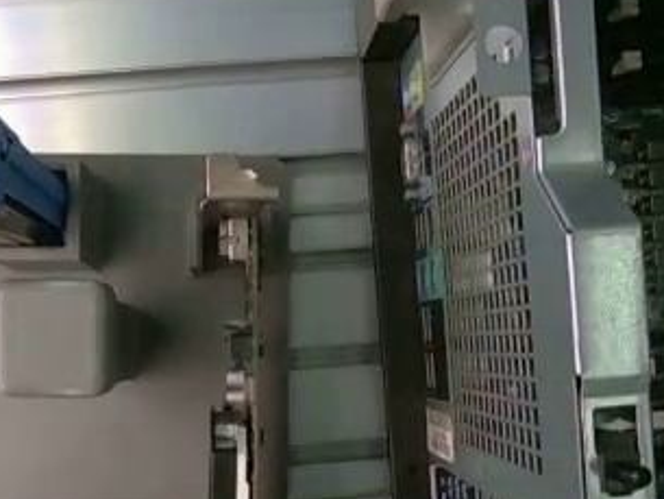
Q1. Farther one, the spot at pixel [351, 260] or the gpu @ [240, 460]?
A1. the spot at pixel [351, 260]

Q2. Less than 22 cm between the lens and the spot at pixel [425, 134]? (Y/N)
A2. N

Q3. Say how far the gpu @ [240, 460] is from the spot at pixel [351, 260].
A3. 11.9 cm

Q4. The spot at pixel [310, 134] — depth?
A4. 36.3 cm

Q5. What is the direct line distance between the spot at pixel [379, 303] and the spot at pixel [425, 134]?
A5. 6.8 cm

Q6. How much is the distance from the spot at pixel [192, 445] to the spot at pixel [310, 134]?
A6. 13.7 cm

